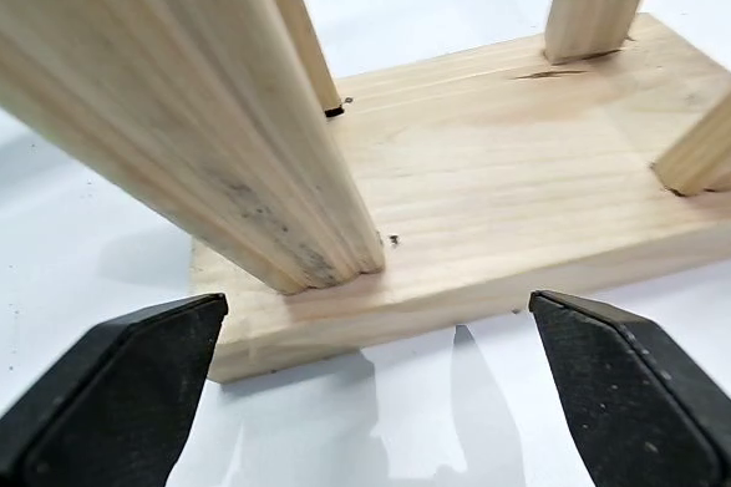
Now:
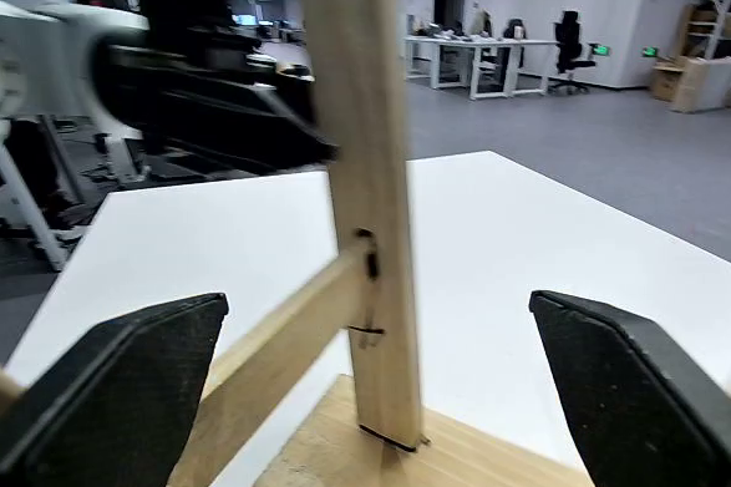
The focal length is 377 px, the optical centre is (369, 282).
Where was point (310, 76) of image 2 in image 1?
out of view
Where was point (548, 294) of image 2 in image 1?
on the gripper
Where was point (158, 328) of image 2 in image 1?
on the gripper
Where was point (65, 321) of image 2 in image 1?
out of view
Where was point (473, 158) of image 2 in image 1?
out of view
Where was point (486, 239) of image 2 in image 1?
out of view
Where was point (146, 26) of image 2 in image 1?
out of view
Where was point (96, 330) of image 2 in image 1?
on the gripper
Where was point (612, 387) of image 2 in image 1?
on the gripper
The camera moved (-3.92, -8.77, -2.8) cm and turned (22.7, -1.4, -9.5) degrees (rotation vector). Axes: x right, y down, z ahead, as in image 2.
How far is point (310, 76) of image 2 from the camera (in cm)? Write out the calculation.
Match in image 1: out of view, so can't triangulate
Estimated depth ≈ 15.4 cm
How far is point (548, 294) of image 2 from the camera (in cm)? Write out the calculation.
Match in image 1: it moves with the camera, so can't triangulate
Estimated depth ≈ 9.1 cm
